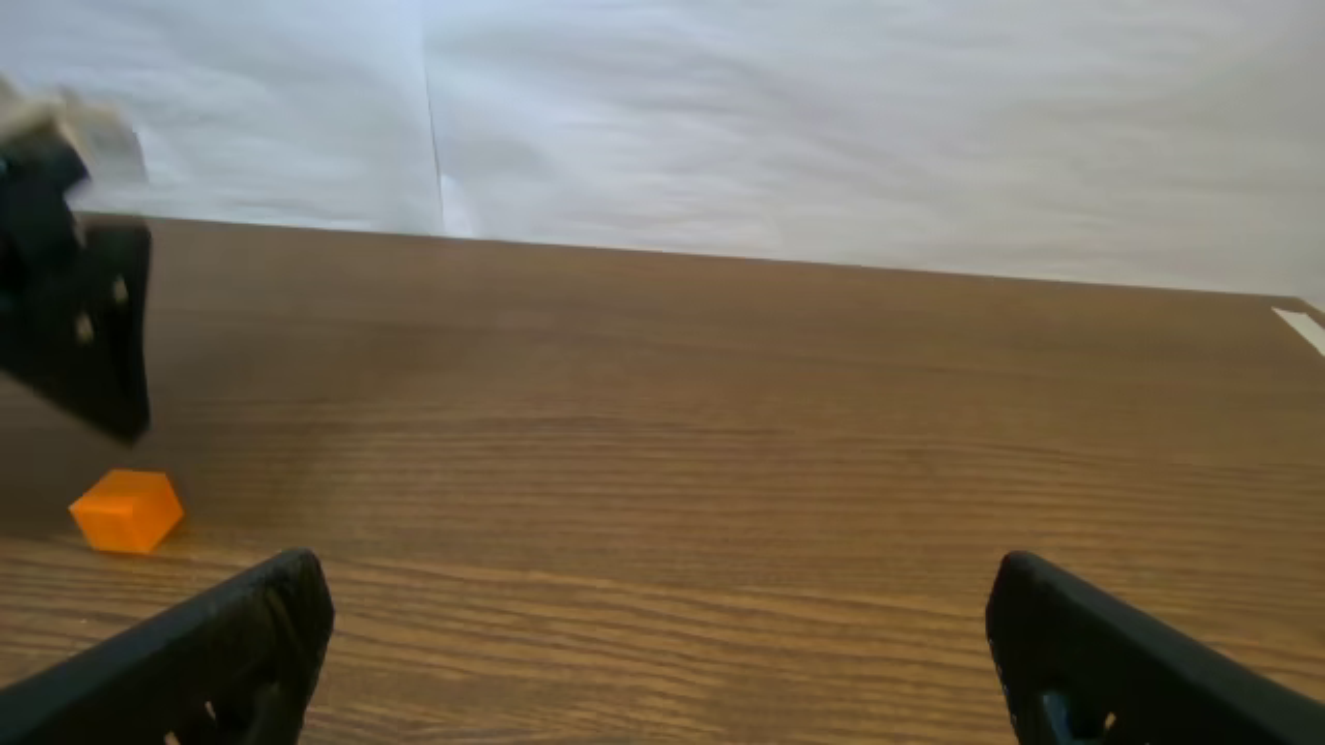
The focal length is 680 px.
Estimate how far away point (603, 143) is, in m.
0.58
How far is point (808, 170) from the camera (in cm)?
59.0
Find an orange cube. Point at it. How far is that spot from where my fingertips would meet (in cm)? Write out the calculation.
Where the fingertips would meet: pixel (661, 588), depth ~ 9.9 cm
Orange cube: pixel (127, 510), depth ~ 30.0 cm
Ahead = object depth - fingertip depth = 30.0 - 9.9 = 20.1 cm
Right of the fingertips ~ -23.7 cm
Down from the fingertips ~ 2.8 cm
Distance = sqrt(ahead**2 + right**2 + down**2) = sqrt(20.1**2 + (-23.7)**2 + 2.8**2) = 31.2 cm
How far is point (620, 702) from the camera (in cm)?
26.3
